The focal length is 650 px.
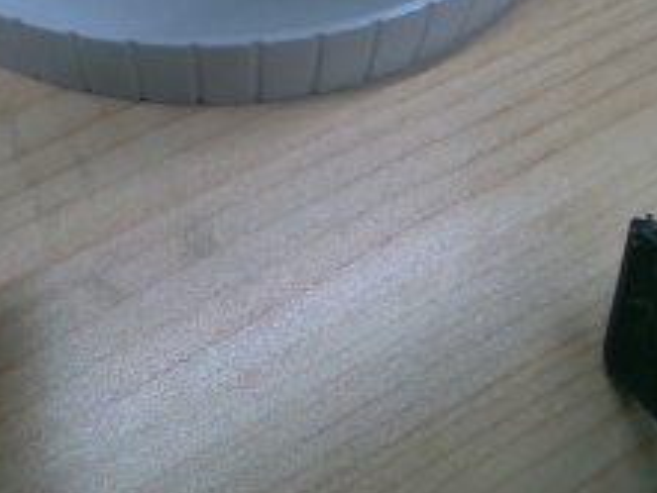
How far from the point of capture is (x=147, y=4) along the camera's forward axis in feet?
0.348

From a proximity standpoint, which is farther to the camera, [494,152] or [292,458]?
[494,152]

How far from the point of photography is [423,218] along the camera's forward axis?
0.116 metres

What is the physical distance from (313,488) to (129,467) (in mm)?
27

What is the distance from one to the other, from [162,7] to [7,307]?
0.057 meters

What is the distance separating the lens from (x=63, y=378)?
97 mm

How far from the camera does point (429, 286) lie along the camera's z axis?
0.367 ft

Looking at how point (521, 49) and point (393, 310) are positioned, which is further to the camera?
point (521, 49)

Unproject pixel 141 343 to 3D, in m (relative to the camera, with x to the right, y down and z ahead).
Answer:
(-0.030, 0.015, 0.101)

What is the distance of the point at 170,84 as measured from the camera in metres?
0.112

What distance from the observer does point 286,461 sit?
98 millimetres

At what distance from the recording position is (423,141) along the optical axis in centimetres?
12.2

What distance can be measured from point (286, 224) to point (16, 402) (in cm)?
5.2

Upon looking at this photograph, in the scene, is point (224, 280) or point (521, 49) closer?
point (224, 280)

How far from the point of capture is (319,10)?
0.110m

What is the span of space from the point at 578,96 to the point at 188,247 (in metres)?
0.080

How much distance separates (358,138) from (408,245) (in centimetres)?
2.2

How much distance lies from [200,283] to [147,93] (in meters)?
0.037

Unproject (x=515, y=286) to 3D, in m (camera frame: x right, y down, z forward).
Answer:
(0.030, 0.006, 0.114)

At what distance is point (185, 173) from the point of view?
11.3cm

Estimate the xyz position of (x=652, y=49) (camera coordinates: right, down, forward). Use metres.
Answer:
(0.063, -0.040, 0.137)
